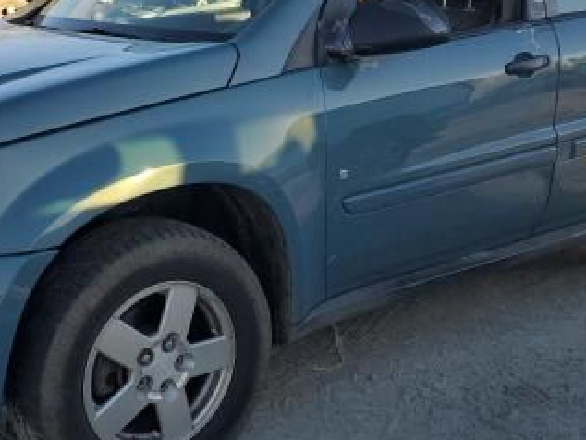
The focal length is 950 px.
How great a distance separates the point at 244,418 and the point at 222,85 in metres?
1.01

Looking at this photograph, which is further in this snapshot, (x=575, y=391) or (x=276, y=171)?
(x=575, y=391)

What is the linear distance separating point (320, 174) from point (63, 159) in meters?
0.85

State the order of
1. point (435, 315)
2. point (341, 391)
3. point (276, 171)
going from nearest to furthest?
point (276, 171) → point (341, 391) → point (435, 315)

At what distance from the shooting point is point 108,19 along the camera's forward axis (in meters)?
3.41

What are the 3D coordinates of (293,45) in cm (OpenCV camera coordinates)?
(0, -54, 289)

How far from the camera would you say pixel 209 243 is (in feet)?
8.80

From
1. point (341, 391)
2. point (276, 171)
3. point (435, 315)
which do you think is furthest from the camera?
point (435, 315)

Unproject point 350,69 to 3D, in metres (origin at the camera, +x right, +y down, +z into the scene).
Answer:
(0.18, -0.47, 2.97)

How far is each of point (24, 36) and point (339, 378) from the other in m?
1.67

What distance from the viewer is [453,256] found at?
11.3 ft

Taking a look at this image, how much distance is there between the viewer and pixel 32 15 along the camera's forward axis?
372 cm

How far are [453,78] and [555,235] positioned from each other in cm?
95

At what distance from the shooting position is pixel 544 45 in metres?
3.54

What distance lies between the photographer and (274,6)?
9.64ft

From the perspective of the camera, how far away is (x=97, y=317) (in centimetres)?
246

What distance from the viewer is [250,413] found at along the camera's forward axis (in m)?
2.93

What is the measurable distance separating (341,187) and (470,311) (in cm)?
138

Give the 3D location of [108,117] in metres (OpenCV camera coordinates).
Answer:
(-0.50, -0.27, 2.50)

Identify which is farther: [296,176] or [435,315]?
[435,315]

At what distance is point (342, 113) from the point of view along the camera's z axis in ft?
9.67

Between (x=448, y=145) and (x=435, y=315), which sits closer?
(x=448, y=145)

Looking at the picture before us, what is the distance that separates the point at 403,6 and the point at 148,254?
1157 mm
